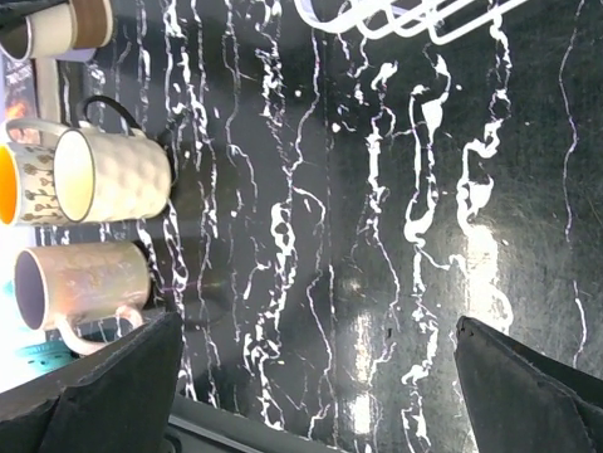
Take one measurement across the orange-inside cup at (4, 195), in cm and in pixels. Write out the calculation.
Real span ≈ 8.1 cm
Endpoints: (4, 145), (4, 223)
Apparent span = 223 - 145 = 78 px
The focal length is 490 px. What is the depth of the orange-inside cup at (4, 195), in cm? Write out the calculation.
Depth = focal length × real span / apparent span = 490 × 8.1 / 78 = 50.9 cm
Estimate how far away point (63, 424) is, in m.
0.081
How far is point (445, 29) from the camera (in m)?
0.309
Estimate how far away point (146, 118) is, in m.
0.532
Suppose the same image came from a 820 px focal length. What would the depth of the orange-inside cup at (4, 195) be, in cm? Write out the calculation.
Depth = focal length × real span / apparent span = 820 × 8.1 / 78 = 85.2 cm
